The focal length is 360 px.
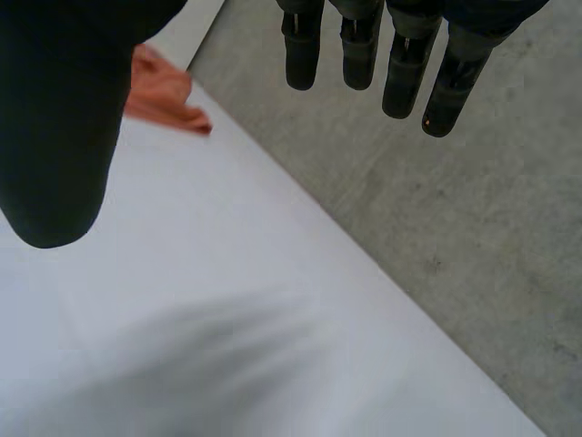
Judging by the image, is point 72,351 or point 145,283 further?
point 145,283

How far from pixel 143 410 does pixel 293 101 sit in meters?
0.694

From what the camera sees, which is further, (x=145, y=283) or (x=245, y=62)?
(x=245, y=62)

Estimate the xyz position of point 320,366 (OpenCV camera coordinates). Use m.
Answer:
(0.028, 0.132, 0.312)

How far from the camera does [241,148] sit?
27.49 inches

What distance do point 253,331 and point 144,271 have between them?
0.099m

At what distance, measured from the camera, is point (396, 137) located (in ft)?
2.158

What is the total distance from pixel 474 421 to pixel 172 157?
0.482 meters

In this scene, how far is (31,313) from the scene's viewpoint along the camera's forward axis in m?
0.194

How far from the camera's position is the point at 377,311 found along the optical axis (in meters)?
0.484

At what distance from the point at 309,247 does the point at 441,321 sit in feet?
0.922

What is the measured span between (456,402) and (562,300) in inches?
9.65

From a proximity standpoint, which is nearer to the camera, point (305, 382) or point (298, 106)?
point (305, 382)

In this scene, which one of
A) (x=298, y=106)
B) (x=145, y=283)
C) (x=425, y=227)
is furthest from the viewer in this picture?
(x=298, y=106)

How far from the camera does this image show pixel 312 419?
25.9 centimetres

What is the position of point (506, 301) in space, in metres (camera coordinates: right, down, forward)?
(0.342, 0.134, 0.554)

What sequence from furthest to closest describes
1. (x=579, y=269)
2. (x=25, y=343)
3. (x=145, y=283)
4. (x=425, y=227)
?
(x=425, y=227)
(x=579, y=269)
(x=145, y=283)
(x=25, y=343)

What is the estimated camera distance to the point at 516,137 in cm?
55.5

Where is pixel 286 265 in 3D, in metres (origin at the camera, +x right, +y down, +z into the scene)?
(-0.001, 0.059, 0.424)

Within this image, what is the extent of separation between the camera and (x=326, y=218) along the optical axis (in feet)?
2.240

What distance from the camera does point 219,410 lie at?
0.219m

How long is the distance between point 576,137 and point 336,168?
38.4 centimetres

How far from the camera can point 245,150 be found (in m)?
0.707
